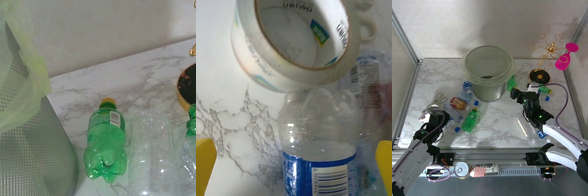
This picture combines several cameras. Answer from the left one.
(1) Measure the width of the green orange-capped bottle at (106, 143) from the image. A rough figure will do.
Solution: 6 cm
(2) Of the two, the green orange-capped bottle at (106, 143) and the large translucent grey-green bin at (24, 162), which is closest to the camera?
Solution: the large translucent grey-green bin
